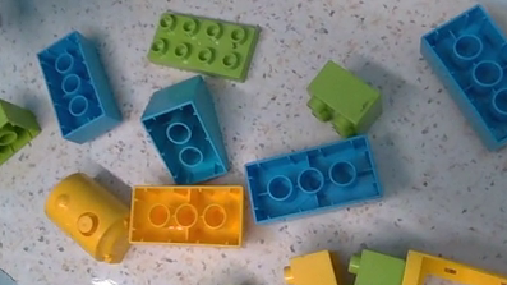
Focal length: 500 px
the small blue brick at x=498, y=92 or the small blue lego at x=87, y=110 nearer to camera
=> the small blue brick
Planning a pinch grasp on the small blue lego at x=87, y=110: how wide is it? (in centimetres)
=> about 3.6 cm
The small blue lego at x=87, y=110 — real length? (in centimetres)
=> about 6.8 cm
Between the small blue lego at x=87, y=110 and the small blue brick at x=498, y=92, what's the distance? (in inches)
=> about 8.7 in
